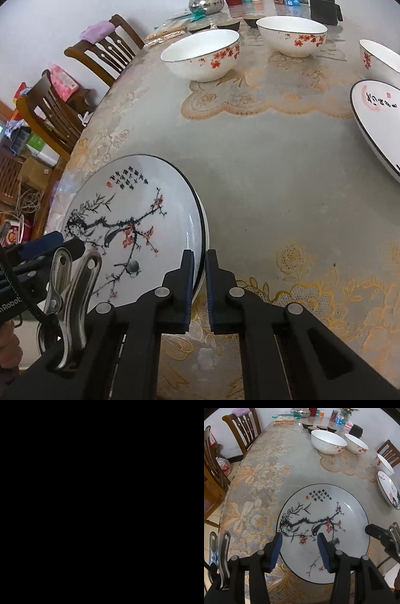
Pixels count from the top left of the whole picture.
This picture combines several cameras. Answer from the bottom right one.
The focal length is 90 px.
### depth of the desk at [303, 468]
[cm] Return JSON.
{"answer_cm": 23.8}

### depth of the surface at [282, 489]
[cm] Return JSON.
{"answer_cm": 20.4}

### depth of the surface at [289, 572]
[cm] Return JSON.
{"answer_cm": 13.9}

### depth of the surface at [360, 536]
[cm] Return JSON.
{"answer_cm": 13.8}

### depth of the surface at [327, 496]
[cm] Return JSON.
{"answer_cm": 18.0}

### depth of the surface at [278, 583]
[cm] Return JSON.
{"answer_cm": 12.5}

